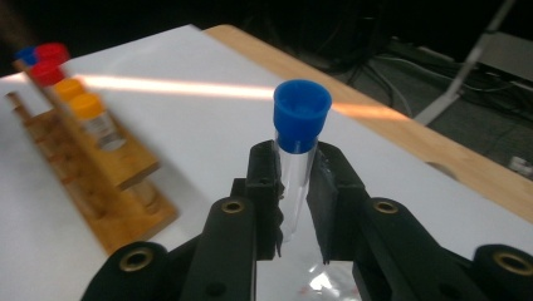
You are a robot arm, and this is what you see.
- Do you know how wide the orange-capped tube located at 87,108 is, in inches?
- about 0.8 inches
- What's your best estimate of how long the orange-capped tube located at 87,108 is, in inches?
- about 1.9 inches
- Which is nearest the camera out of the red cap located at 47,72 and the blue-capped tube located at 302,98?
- the blue-capped tube
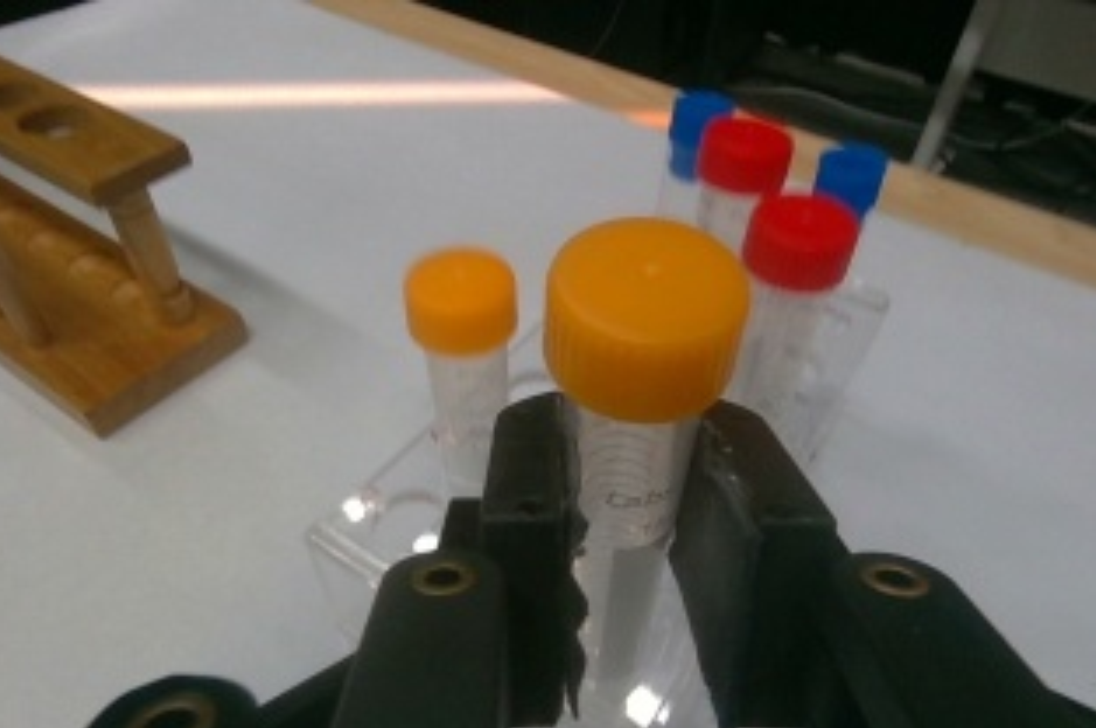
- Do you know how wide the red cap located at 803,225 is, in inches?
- about 0.8 inches
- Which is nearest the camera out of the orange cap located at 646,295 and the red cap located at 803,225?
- the orange cap
